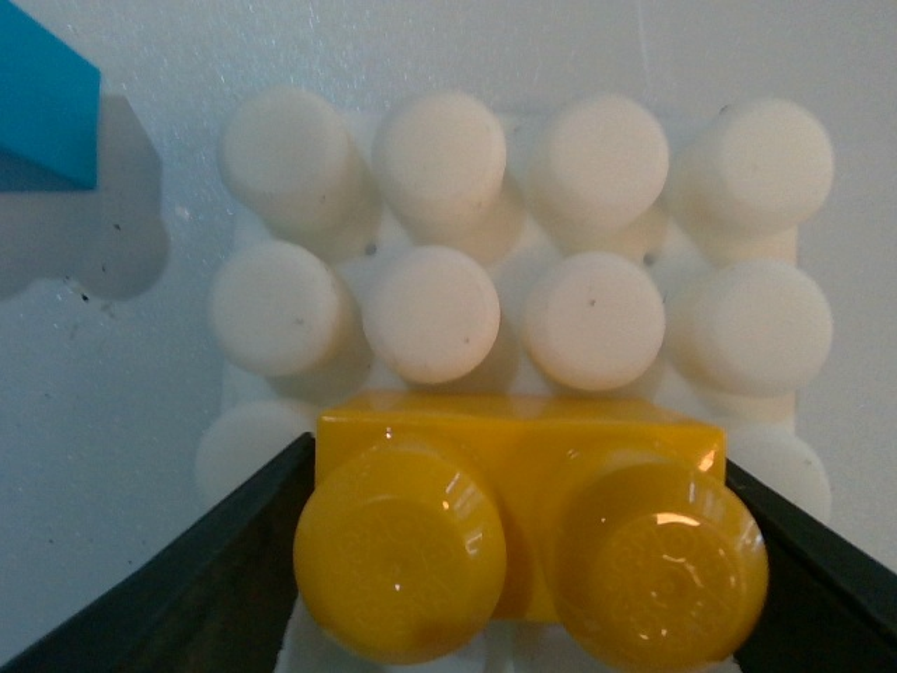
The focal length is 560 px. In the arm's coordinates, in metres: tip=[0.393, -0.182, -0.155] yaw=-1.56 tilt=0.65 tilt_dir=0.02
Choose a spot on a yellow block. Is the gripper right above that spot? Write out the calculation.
Yellow block: at (526, 539)
Going straight down, the gripper lands at: (496, 462)
Offset right in the picture ≈ 0.003 m
Offset up in the picture ≈ -0.009 m
Picture right, in the arm's axes = (cos(yaw), sin(yaw)) = (cos(-1.56), sin(-1.56)) = (0.011, -1.000)
Picture up, in the arm's axes = (-sin(yaw), cos(yaw)) = (1.000, 0.011)
Move = offset right * picture right + offset up * picture up = 0.003 * (0.011, -1.000) + (-0.009) * (1.000, 0.011) = (-0.009, -0.003) m
Goal = tip + move = (0.393, -0.182) + (-0.009, -0.003) = (0.384, -0.185) m
Distance to move = sqrt((-0.009)^2 + (-0.003)^2) = 0.009 m
Lined up (within 0.02 m)? 0.009 < 0.02, so yes
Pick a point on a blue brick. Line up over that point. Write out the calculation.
Blue brick: at (42, 98)
Going straight down, the gripper lands at: (496, 462)
Offset right in the picture ≈ -0.090 m
Offset up in the picture ≈ 0.069 m
Picture right, in the arm's axes = (cos(yaw), sin(yaw)) = (cos(-1.56), sin(-1.56)) = (0.011, -1.000)
Picture up, in the arm's axes = (-sin(yaw), cos(yaw)) = (1.000, 0.011)
Move = offset right * picture right + offset up * picture up = -0.090 * (0.011, -1.000) + 0.069 * (1.000, 0.011) = (0.068, 0.091) m
Goal = tip + move = (0.393, -0.182) + (0.068, 0.091) = (0.461, -0.091) m
Distance to move = sqrt(0.068^2 + 0.091^2) = 0.114 m
Lined up before moving (within 0.02 m)? 0.114 >= 0.02, so no
